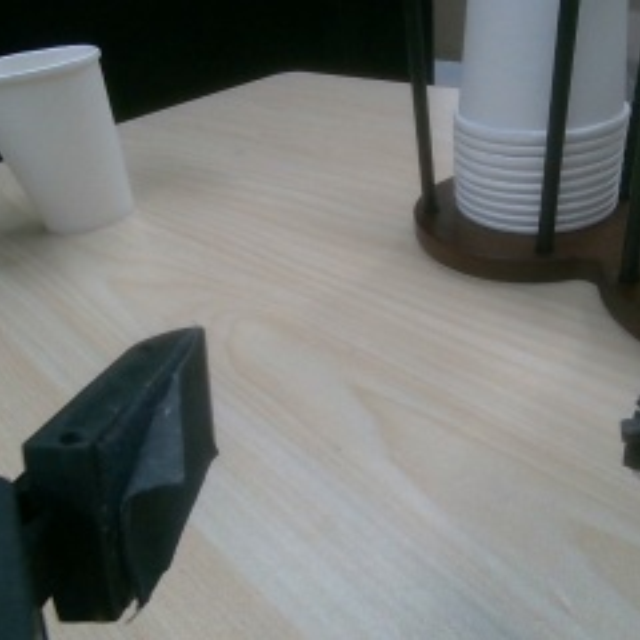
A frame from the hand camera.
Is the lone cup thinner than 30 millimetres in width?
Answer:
No.
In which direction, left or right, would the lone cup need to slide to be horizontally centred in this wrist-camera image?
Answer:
right
